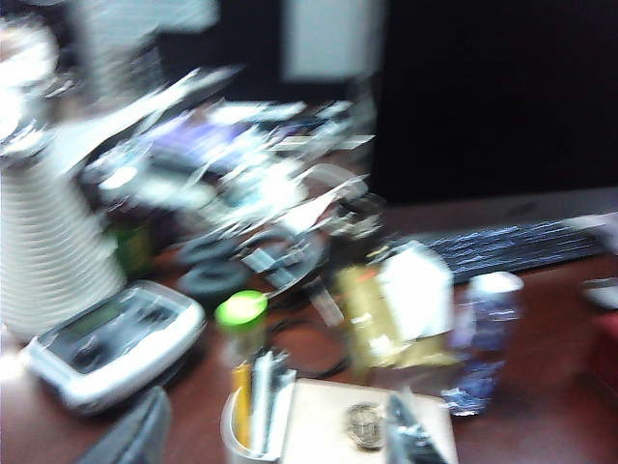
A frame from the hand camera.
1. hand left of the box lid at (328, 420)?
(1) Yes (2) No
1
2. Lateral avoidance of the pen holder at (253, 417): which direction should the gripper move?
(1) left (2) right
2
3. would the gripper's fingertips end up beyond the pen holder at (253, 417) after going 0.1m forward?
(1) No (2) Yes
1
